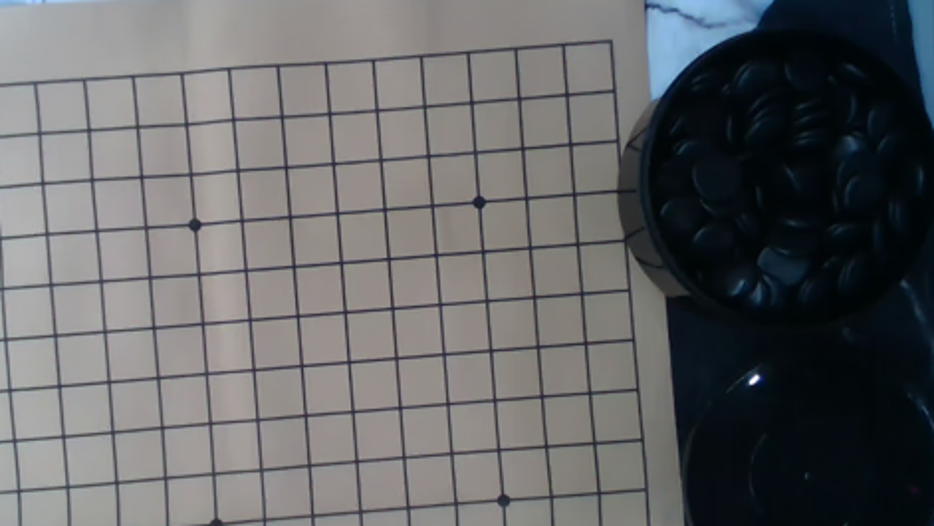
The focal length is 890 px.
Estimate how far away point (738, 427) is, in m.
0.42
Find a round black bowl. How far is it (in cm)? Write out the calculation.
Pixel: (778, 173)
Opposite edges: (746, 318), (816, 35)
Apparent span = √((816 − 746)² + (318 − 35)²) = 292 px
Actual span ≈ 12.6 cm
Depth = focal length × actual span ÷ apparent span = 890 × 12.6 ÷ 292 = 38.4 cm
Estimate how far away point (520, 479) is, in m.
0.42
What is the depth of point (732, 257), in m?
0.39
